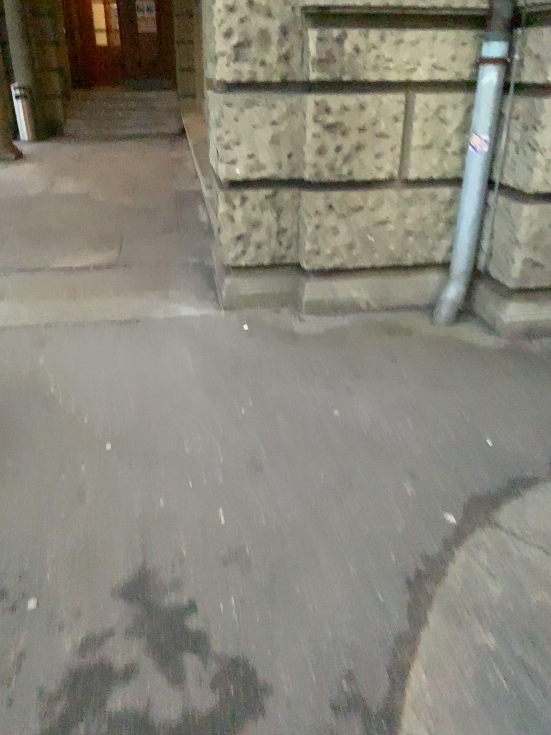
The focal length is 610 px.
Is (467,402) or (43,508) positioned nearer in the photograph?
(43,508)

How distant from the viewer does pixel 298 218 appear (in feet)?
11.9

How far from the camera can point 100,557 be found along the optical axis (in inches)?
76.4

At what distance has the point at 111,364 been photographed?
3.15 metres

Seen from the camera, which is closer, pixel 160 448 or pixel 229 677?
pixel 229 677

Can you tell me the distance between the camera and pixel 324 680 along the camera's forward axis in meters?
1.55

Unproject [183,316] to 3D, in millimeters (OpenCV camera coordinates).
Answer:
(-554, -266, 3719)

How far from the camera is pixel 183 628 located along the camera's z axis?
1694 millimetres

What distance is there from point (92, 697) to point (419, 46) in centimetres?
325

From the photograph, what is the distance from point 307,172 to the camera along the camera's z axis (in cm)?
351

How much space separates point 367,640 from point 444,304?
7.87ft

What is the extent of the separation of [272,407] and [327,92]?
179 centimetres

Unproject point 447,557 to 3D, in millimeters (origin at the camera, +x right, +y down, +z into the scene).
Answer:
(555, 632, 1948)

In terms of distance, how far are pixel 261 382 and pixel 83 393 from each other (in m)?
0.85

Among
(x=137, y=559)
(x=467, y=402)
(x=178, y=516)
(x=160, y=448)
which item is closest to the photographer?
(x=137, y=559)

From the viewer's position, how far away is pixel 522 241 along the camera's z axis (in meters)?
3.21

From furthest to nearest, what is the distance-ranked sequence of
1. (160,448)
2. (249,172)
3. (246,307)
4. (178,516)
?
(246,307), (249,172), (160,448), (178,516)

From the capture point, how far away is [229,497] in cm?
221

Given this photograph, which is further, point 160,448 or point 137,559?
point 160,448

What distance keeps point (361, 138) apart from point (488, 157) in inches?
27.4

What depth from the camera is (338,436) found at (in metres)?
2.56

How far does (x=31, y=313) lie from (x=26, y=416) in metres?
1.30

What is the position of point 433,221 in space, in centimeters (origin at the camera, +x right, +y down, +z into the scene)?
(95, -83, 364)
